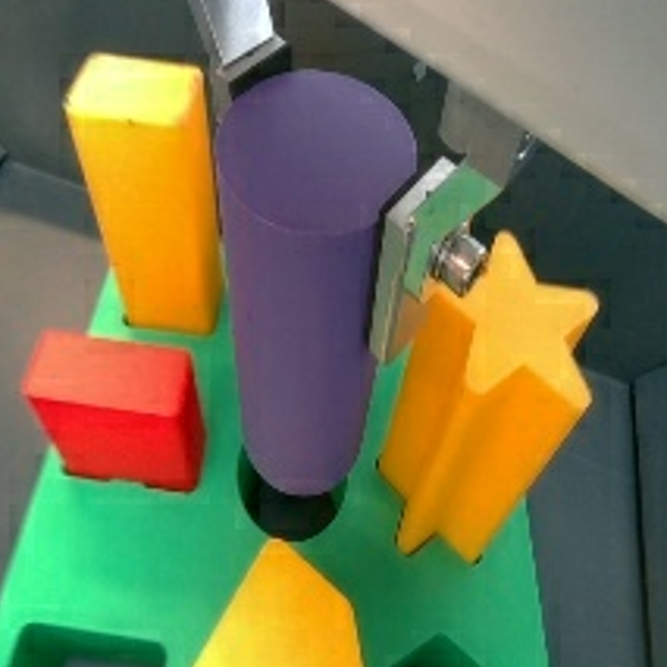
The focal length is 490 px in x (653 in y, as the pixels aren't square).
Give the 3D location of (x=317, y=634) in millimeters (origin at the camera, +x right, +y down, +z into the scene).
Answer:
(-5, 71, 151)

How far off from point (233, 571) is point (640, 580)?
22.4 centimetres

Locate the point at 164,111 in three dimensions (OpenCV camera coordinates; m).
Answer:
(-0.066, -0.065, 0.189)

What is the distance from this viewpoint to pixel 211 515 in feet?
0.712

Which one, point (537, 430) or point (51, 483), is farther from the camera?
point (51, 483)

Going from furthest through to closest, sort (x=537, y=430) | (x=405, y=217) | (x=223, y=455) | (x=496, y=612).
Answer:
(x=223, y=455) → (x=496, y=612) → (x=537, y=430) → (x=405, y=217)

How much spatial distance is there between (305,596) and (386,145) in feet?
0.350

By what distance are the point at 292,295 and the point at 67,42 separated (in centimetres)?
31.1

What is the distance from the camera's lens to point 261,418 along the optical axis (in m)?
0.166

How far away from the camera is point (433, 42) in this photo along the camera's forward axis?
0.076m

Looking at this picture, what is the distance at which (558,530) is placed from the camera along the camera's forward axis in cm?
28.5

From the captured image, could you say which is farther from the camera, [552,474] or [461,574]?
[552,474]

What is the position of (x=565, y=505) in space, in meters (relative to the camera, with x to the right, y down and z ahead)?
(0.135, 0.076, 0.292)

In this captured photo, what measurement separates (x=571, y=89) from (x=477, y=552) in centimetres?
17.4

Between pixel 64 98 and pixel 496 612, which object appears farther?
pixel 64 98

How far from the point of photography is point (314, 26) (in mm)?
288

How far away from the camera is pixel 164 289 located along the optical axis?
243 millimetres

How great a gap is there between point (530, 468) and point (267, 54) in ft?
0.419

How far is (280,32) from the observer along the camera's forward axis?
0.294 m

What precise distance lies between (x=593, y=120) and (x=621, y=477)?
290 mm

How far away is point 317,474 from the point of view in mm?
186

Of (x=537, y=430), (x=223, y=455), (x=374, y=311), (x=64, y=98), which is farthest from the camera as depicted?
(x=64, y=98)

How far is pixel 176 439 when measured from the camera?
19.2 cm
